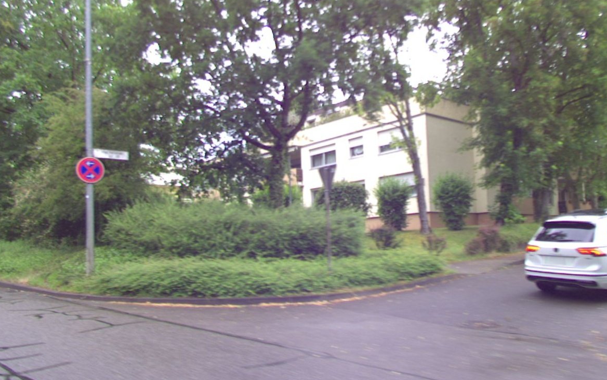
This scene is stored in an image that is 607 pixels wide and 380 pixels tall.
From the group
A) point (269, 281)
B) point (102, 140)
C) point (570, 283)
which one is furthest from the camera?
point (102, 140)

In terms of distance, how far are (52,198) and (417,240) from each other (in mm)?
13320

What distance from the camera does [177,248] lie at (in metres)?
12.6

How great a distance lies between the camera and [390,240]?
1897cm

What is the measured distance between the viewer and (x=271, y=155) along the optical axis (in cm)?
1623

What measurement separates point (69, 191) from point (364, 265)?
31.5ft

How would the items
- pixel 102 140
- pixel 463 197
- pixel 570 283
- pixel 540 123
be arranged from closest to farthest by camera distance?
pixel 570 283
pixel 102 140
pixel 540 123
pixel 463 197

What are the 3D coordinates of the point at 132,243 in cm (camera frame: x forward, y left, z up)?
(1378, 445, -137)

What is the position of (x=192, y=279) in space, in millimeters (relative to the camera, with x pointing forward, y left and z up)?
(10700, 2265, -1780)

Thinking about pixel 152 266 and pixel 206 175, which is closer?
pixel 152 266

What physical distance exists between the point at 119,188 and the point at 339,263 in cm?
737

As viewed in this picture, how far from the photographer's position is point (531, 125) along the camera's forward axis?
2068 cm

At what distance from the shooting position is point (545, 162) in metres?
24.0

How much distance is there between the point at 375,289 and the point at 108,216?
9.82 meters

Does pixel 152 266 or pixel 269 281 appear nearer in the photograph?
pixel 269 281

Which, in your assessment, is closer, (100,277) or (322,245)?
(100,277)

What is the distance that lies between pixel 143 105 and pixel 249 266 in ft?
32.5

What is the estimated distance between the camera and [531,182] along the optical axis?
20965mm

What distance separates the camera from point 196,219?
12.7m

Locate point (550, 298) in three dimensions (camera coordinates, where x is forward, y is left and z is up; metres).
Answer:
(10.17, -4.98, -2.12)

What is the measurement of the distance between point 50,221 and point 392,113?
65.7 feet

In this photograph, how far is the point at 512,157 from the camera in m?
20.4

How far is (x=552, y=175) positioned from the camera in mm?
23557
